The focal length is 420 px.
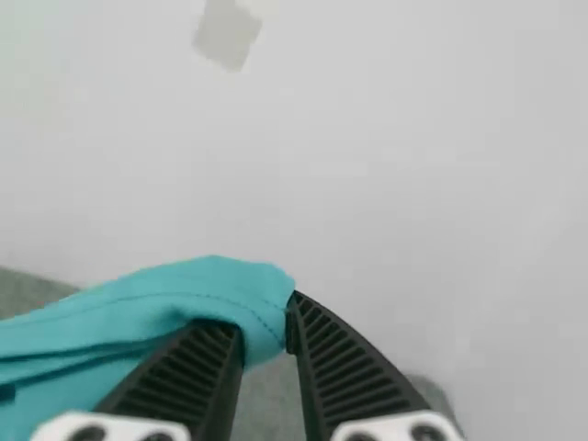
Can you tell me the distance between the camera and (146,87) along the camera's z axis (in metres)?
0.446

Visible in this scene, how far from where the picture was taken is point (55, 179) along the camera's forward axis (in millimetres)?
476

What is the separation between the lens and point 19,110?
43.7 cm

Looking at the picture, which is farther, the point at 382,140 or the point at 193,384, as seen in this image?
the point at 382,140

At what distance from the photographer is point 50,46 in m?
0.416

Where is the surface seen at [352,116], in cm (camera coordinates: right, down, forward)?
(7.2, -11.7, 48.5)

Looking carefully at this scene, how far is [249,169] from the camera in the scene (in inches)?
19.69

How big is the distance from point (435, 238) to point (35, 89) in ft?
1.674

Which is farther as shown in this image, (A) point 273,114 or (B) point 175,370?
(A) point 273,114

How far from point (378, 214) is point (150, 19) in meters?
0.347

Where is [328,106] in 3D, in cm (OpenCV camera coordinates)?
(4.4, -12.7, 47.7)

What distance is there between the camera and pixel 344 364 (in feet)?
0.312

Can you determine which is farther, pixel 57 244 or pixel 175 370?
pixel 57 244

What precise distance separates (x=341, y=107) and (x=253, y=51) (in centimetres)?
11.6

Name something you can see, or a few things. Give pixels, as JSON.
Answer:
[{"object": "cloth", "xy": [175, 304]}]

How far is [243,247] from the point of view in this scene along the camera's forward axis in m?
0.548

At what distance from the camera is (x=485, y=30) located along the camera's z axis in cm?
45.7

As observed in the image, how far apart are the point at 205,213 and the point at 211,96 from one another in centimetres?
14.4
